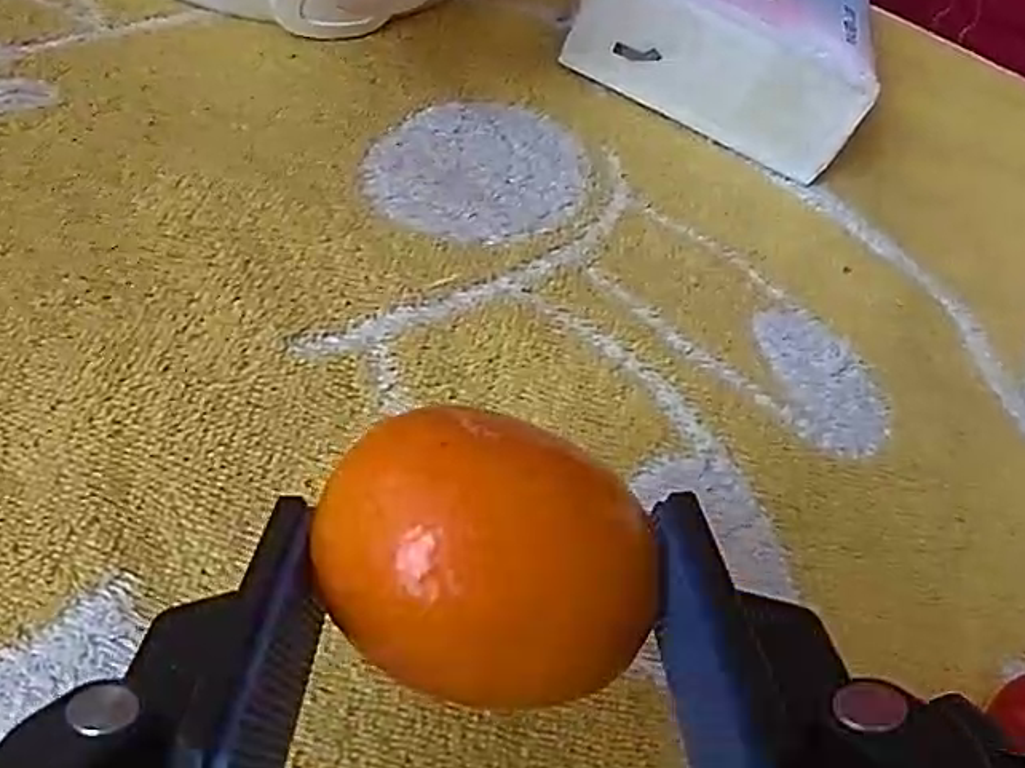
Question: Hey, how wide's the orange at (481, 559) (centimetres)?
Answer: ~4.0 cm

